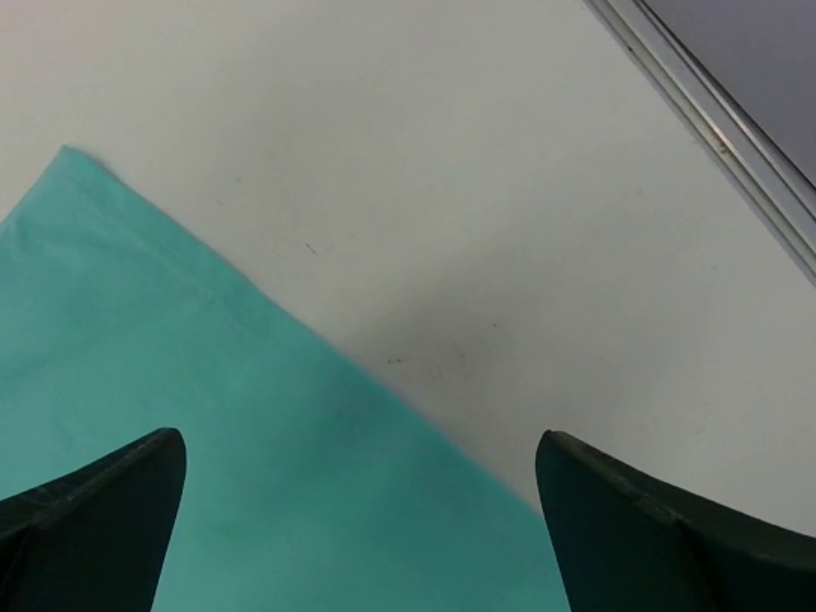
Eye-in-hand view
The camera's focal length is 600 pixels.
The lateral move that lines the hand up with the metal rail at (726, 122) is seven inches right.
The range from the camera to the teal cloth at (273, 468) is ten inches.
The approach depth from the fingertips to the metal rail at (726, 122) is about seven inches.
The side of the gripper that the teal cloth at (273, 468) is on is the left.
